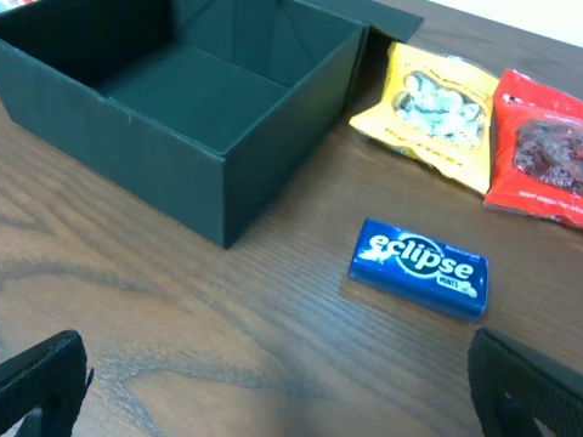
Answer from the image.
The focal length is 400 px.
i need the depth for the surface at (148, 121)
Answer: Around 199 millimetres.
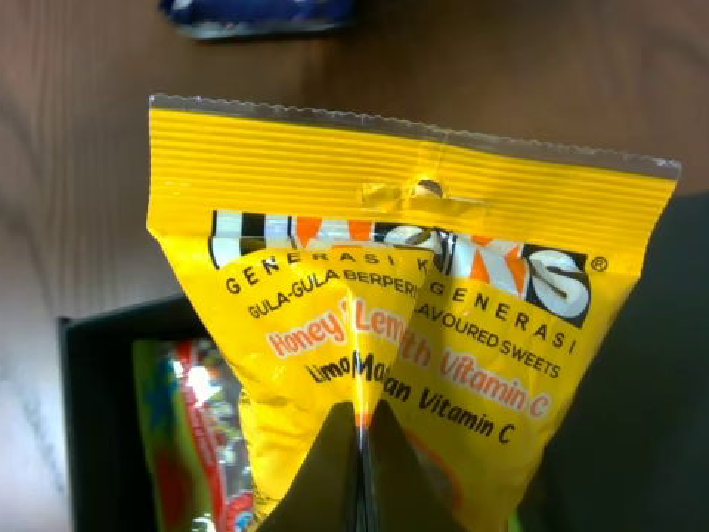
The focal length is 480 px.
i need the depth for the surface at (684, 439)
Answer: Around 251 millimetres.
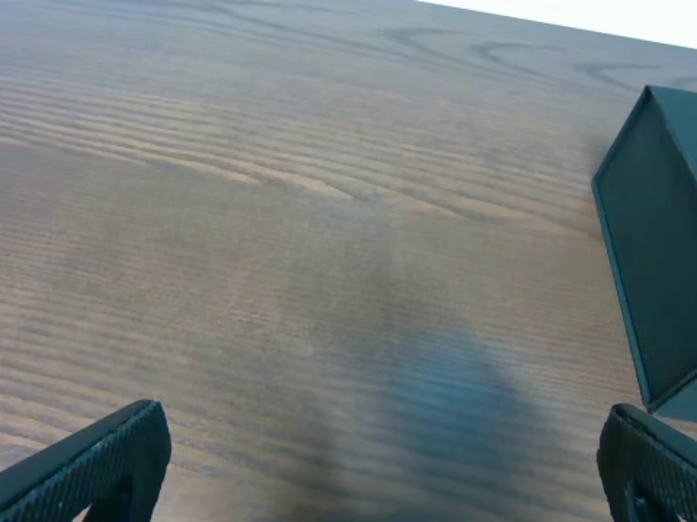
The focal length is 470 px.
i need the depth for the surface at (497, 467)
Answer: Around 208 millimetres.
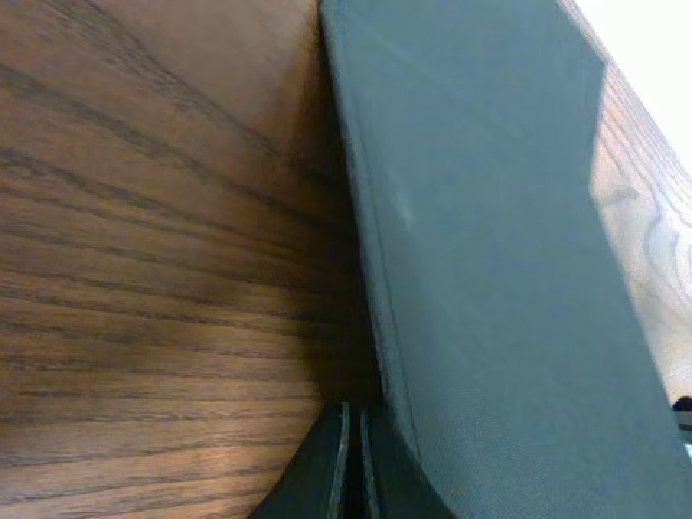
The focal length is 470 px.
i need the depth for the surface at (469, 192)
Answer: Around 169 millimetres.
